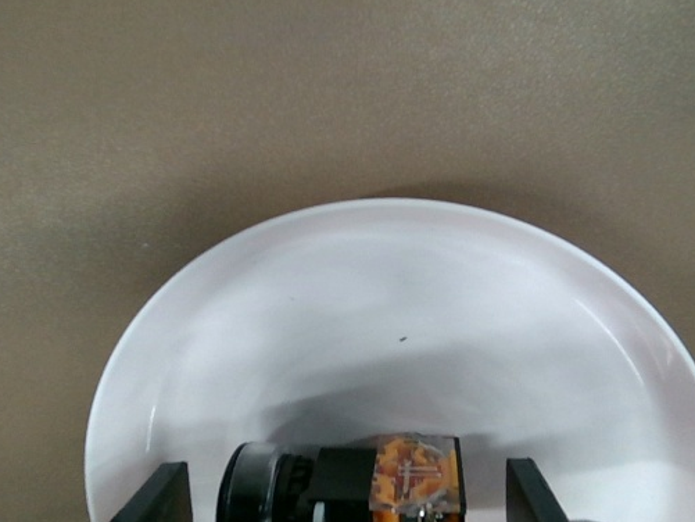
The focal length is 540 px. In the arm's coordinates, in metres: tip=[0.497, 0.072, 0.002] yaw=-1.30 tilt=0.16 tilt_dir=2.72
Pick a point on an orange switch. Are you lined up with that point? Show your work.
Orange switch: pixel (382, 514)
Spot straight below the gripper: (347, 469)
Gap right in the picture ≈ 0.013 m
Gap up in the picture ≈ 0.002 m
Picture right, in the arm's axes = (cos(yaw), sin(yaw)) = (cos(-1.30), sin(-1.30)) = (0.267, -0.964)
Picture up, in the arm's axes = (-sin(yaw), cos(yaw)) = (0.964, 0.267)
Move = gap right × picture right + gap up × picture up = 0.013 × (0.267, -0.964) + 0.002 × (0.964, 0.267) = (0.005, -0.012) m
Goal = tip + move = (0.497, 0.072) + (0.005, -0.012) = (0.502, 0.060) m
Length of the move = √(0.005² + (-0.012)²) = 0.013 m
Lined up (within 0.02 m)? 0.013 < 0.02, so yes
